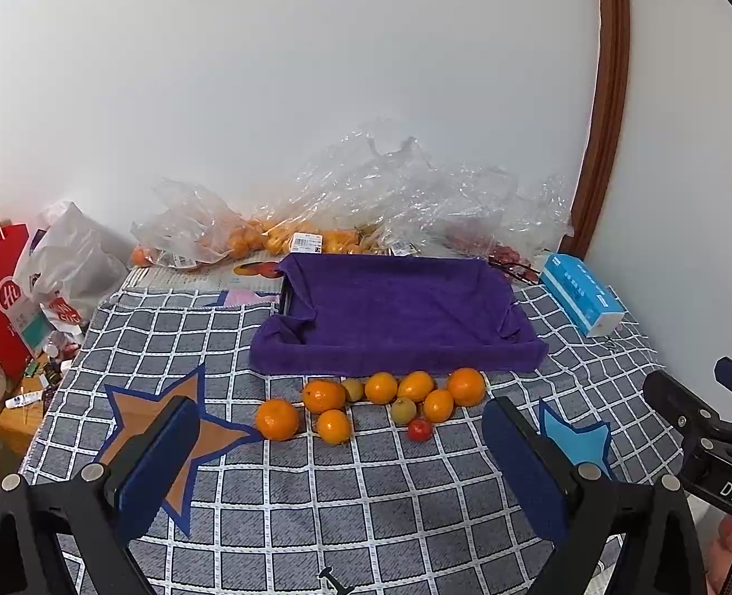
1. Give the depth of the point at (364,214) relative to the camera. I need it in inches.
22.7
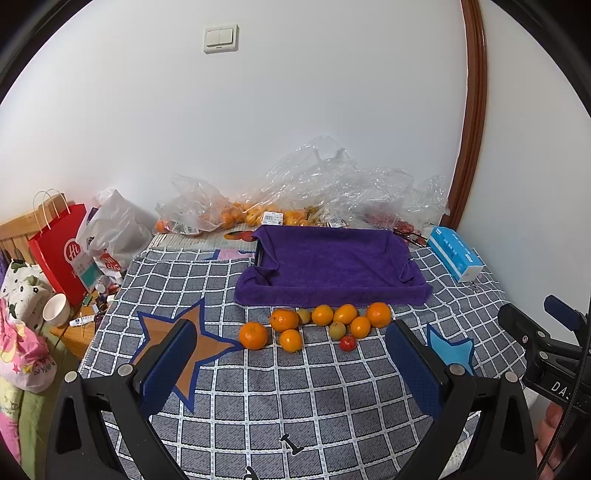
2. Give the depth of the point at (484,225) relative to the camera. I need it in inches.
21.4
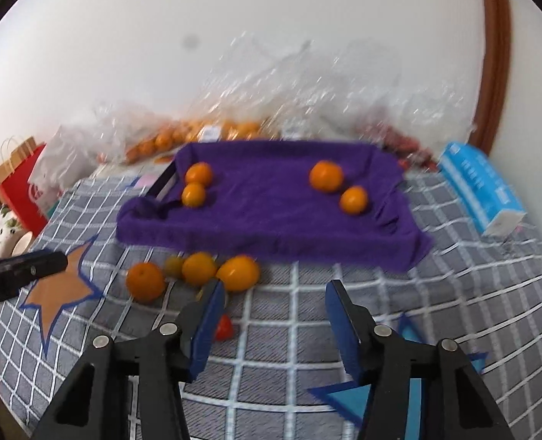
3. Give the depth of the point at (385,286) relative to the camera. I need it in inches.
7.9
